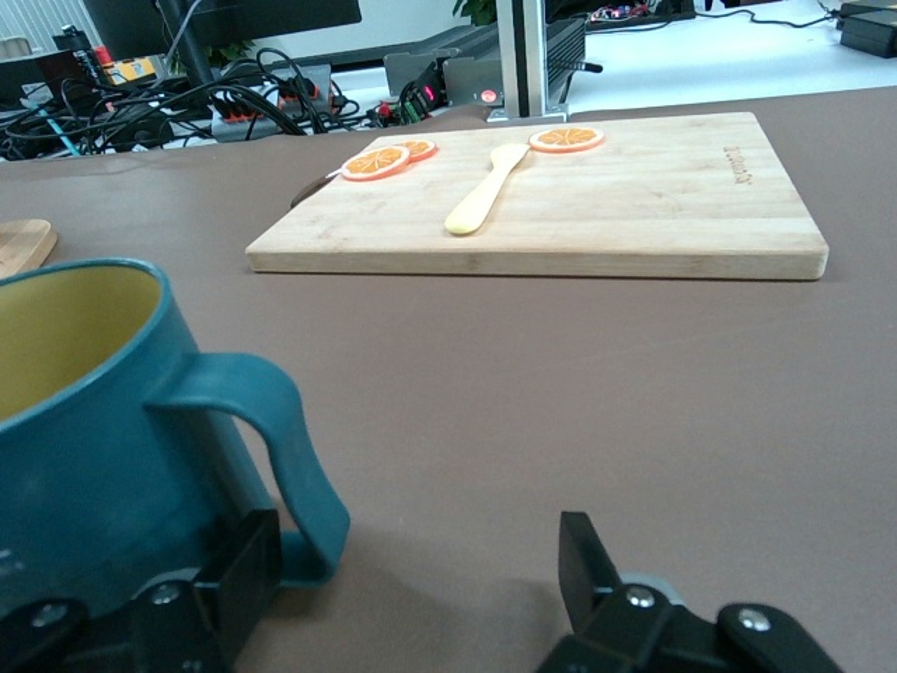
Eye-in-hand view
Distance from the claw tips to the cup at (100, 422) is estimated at 0.094 m.
